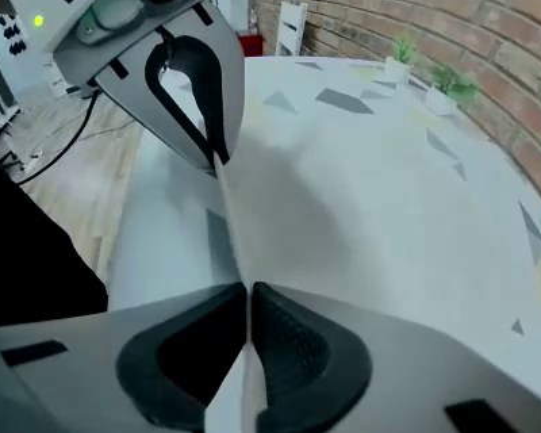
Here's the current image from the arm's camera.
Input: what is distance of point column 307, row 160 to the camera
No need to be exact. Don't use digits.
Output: Twenty centimetres.
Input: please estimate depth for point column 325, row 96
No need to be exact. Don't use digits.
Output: Twenty-nine centimetres.
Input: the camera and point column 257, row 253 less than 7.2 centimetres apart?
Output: No.
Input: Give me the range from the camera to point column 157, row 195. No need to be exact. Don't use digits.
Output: Seventeen centimetres.
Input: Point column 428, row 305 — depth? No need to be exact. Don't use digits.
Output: Thirteen centimetres.
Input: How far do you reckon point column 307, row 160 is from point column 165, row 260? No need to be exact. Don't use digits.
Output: Sixteen centimetres.
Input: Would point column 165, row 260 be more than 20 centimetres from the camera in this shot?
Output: No.
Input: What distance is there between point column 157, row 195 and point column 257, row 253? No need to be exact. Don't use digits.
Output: Ten centimetres.
